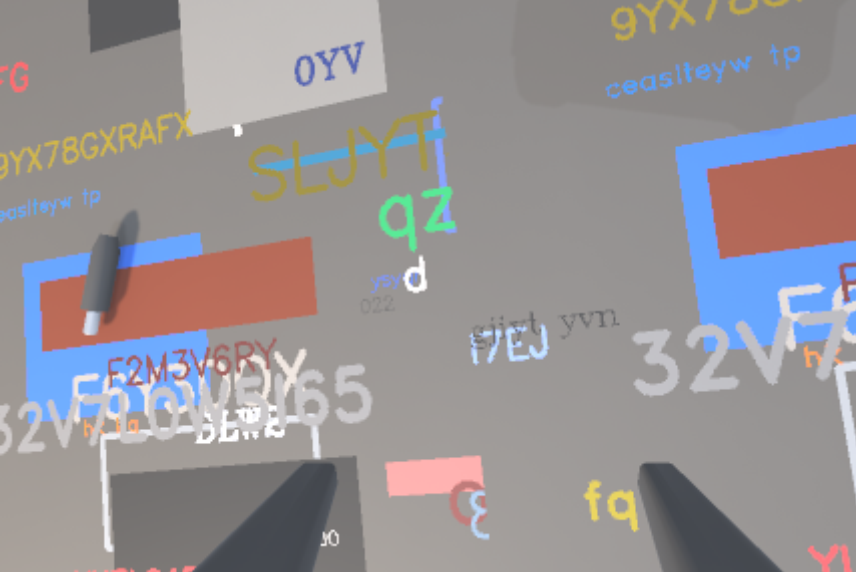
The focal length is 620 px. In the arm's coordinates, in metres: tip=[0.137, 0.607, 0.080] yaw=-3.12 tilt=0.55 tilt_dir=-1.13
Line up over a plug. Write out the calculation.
Plug: pixel (99, 281)
Going straight down, the gripper lands at: (572, 398)
Gap right in the image ≈ -0.207 m
Gap up in the image ≈ 0.046 m
Image right, in the arm's axes = (cos(yaw), sin(yaw)) = (cos(-3.12), sin(-3.12)) = (-1.000, -0.022)
Image up, in the arm's axes = (-sin(yaw), cos(yaw)) = (0.022, -1.000)
Move = gap right * image right + gap up * image up = -0.207 * (-1.000, -0.022) + 0.046 * (0.022, -1.000) = (0.208, -0.041) m
New position = tip + move = (0.137, 0.607) + (0.208, -0.041) = (0.345, 0.566) m
Length of the move = sqrt(0.208^2 + (-0.041)^2) = 0.212 m
Already lined up (within 0.02 m)? 0.212 >= 0.02, so no
